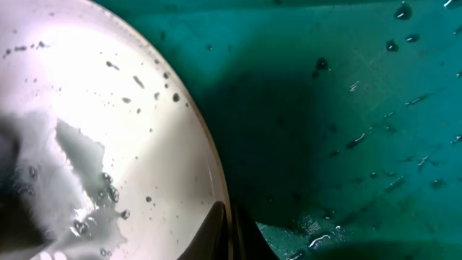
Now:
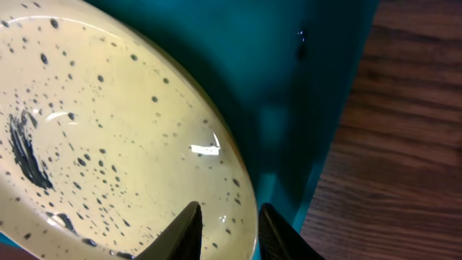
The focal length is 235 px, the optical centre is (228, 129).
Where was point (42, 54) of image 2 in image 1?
out of view
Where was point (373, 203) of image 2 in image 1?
out of view
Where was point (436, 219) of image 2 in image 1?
out of view
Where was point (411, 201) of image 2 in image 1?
out of view
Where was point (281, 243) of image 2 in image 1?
on the gripper
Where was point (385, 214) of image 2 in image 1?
out of view
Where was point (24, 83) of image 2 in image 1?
out of view
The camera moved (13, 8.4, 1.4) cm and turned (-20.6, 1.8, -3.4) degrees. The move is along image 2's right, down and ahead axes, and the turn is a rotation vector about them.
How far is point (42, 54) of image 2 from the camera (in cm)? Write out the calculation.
In image 1: out of view, so can't triangulate
Depth ≈ 10.3 cm
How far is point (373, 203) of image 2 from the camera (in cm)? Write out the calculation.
In image 1: out of view, so can't triangulate
Depth ≈ 10.3 cm
